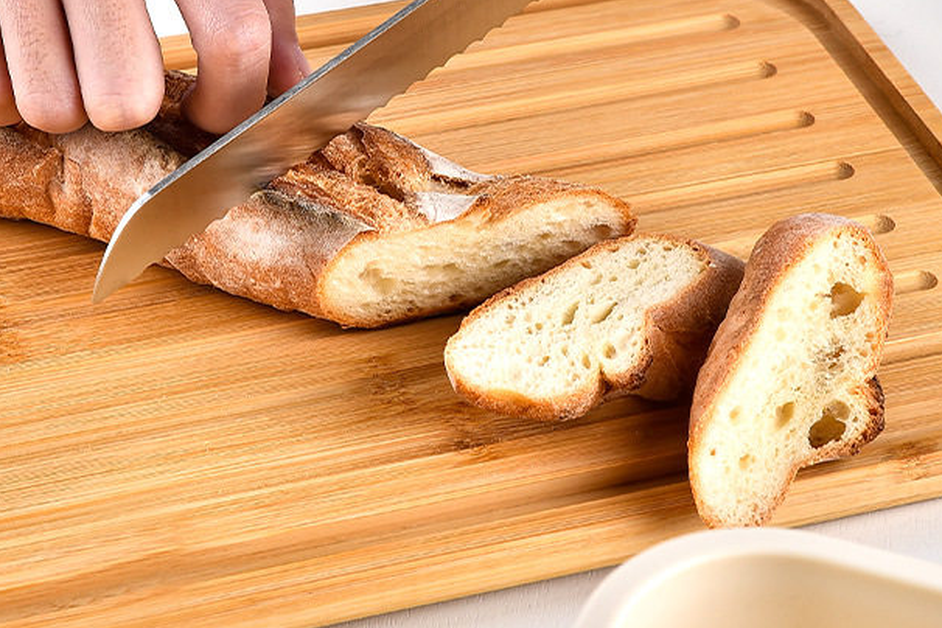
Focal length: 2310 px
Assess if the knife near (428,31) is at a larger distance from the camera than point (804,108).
no
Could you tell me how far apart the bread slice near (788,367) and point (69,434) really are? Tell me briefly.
Looks like 18.1cm.
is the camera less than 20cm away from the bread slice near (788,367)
no
